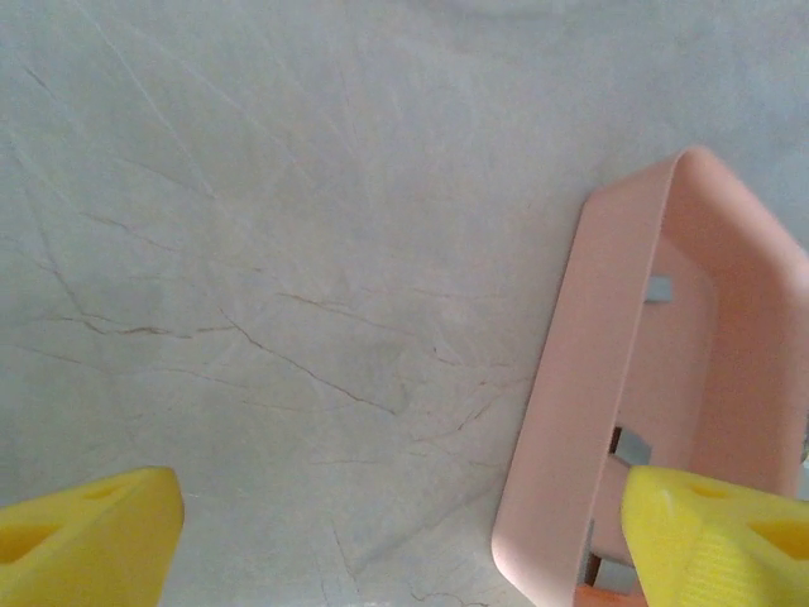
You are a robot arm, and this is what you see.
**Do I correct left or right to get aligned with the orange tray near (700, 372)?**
Right

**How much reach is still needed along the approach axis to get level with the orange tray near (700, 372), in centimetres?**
~14.6 centimetres

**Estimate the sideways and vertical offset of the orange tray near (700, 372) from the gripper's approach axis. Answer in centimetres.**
Right 15.7 centimetres and down 7.1 centimetres

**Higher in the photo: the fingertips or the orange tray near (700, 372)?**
The orange tray near (700, 372)

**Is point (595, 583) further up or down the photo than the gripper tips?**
Down

